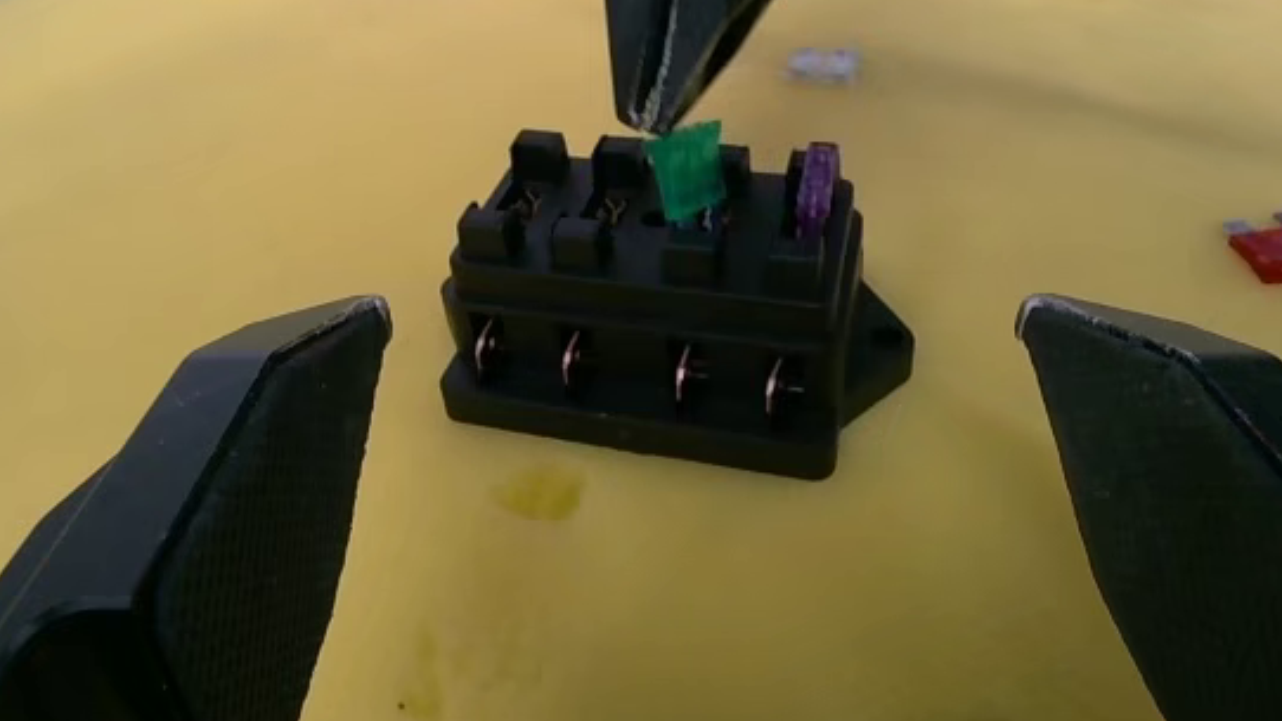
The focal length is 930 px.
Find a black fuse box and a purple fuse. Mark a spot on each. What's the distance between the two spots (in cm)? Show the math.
Black fuse box: at (720, 339), depth ≈ 13.8 cm
Purple fuse: at (819, 171), depth ≈ 13.5 cm
Difference across the image ≈ 2.8 cm
Depth difference = 13.8 − 13.5 = 0.3 cm
Distance = √(difference across the image² + depth difference²) = √(2.8² + 0.3²) = 2.8 cm
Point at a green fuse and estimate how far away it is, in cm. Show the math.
Pixel: (689, 159)
Opposite edges: (681, 131), (704, 208)
Size in pixels = √((704 − 681)² + (208 − 131)²) = 80 px
Physical size ≈ 1.2 cm
Distance = focal length × physical size ÷ size in pixels = 930 × 1.2 ÷ 80 = 13.9 cm
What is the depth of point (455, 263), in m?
0.15
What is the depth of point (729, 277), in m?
0.14
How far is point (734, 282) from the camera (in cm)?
13.7
